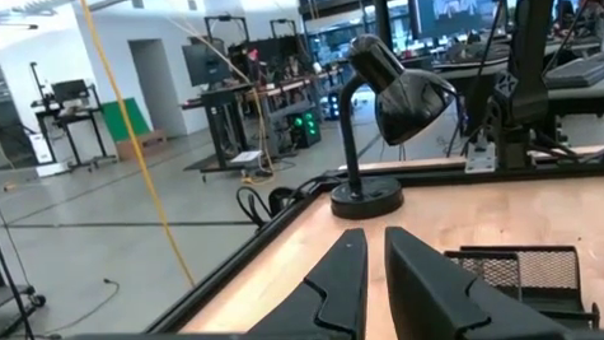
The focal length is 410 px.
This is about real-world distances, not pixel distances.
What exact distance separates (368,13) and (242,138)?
2.368m

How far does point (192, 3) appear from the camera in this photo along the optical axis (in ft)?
19.247

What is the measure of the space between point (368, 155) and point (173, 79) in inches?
158.32

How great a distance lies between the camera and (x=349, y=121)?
0.700m

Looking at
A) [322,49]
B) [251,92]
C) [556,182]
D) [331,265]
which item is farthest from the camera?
[322,49]

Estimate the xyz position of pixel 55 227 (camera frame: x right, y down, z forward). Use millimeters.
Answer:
(-2433, 566, 4240)

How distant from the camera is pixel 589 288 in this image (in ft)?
1.244

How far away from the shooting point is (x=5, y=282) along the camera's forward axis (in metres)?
2.708

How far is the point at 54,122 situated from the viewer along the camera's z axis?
6134 millimetres

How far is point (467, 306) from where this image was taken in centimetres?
6.2

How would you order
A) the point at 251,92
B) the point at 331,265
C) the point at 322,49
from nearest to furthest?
1. the point at 331,265
2. the point at 251,92
3. the point at 322,49

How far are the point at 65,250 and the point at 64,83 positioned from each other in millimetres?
3468

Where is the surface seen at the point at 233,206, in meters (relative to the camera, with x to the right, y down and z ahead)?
(-0.596, 0.324, 3.684)

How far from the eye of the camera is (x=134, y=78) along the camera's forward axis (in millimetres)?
6293

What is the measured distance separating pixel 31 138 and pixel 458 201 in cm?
687.5

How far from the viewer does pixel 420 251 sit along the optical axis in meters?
0.086

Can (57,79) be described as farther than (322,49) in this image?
Yes

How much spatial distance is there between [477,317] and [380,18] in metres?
1.468

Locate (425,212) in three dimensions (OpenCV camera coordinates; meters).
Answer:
(0.195, 0.066, 0.637)

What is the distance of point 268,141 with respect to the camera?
16.446 feet

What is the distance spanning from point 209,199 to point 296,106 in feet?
5.838

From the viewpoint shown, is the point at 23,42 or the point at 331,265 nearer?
the point at 331,265
